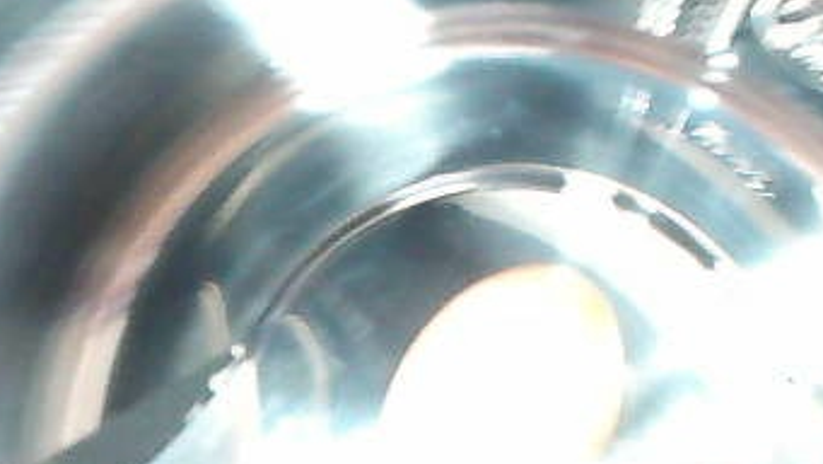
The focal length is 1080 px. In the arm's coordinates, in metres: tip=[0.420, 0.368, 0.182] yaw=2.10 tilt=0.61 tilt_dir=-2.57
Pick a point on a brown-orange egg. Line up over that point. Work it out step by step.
Brown-orange egg: pixel (515, 354)
Spot straight below the gripper: (528, 408)
Error right in the picture ~ -0.003 m
Error up in the picture ~ 0.013 m
Picture right, in the arm's axes = (cos(yaw), sin(yaw)) = (cos(2.10), sin(2.10)) = (-0.505, 0.863)
Picture up, in the arm's axes = (-sin(yaw), cos(yaw)) = (-0.863, -0.505)
Move = error right * picture right + error up * picture up = -0.003 * (-0.505, 0.863) + 0.013 * (-0.863, -0.505) = (-0.010, -0.009) m
Target = tip + move = (0.420, 0.368) + (-0.010, -0.009) = (0.410, 0.359) m
Length of the move = sqrt((-0.010)**2 + (-0.009)**2) = 0.013 m
Lined up before moving (within 0.02 m)? 0.013 < 0.02, so yes
